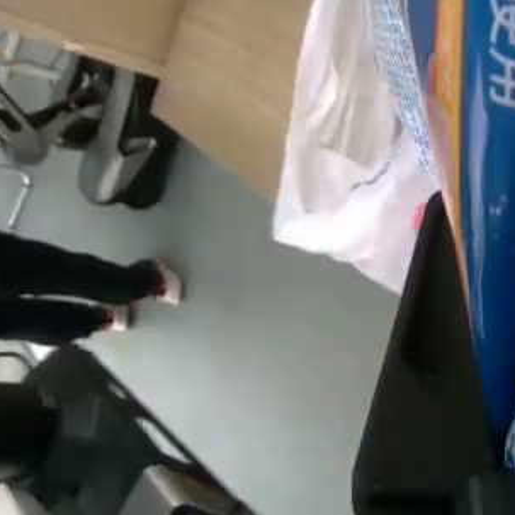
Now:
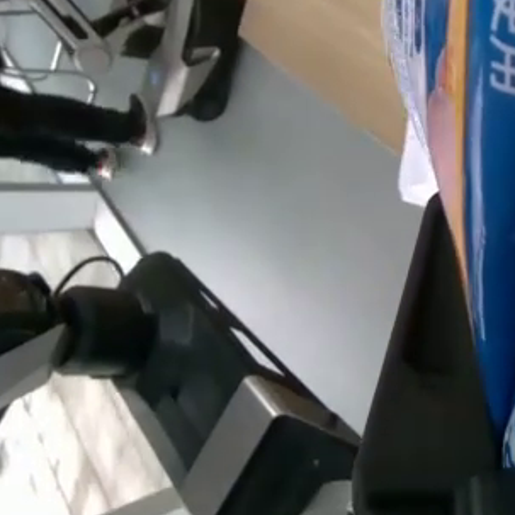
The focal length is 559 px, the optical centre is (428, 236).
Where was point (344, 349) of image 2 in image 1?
[275, 434]
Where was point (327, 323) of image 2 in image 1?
[258, 408]
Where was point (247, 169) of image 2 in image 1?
[181, 254]
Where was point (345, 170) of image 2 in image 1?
[277, 252]
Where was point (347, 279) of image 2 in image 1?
[279, 360]
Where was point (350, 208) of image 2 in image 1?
[282, 288]
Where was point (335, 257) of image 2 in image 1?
[267, 338]
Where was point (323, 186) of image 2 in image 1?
[256, 268]
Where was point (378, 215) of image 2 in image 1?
[309, 293]
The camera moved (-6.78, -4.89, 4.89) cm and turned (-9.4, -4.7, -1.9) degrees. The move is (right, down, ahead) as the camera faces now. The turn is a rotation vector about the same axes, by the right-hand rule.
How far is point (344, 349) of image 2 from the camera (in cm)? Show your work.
Match in image 1: (275, 434)
Lens distortion: small
With the camera's turn undone = (275, 434) rotated by (9.4, 4.7, 1.9) degrees = (324, 329)
Disparity in x = 324 − 344 = -20 px
Pixels from centre = 324 − 428 = -104 px
Depth = (focal length × move right − pixels from centre × move ahead) ÷ disparity = (559 × (-6.78) − (-104) × 4.89) ÷ (-20) = (-3790.02 − (-508.56)) ÷ (-20) = -3281.46 ÷ (-20) = 164.1 cm
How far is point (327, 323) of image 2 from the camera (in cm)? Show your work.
Match in image 1: (258, 408)
Lens distortion: small
With the camera's turn undone = (258, 408) rotated by (9.4, 4.7, 1.9) degrees = (308, 304)
Disparity in x = 308 − 327 = -19 px
Pixels from centre = 308 − 428 = -120 px
Depth = (focal length × move right − pixels from centre × move ahead) ÷ disparity = (559 × (-6.78) − (-120) × 4.89) ÷ (-19) = (-3790.02 − (-586.8)) ÷ (-19) = -3203.22 ÷ (-19) = 168.6 cm
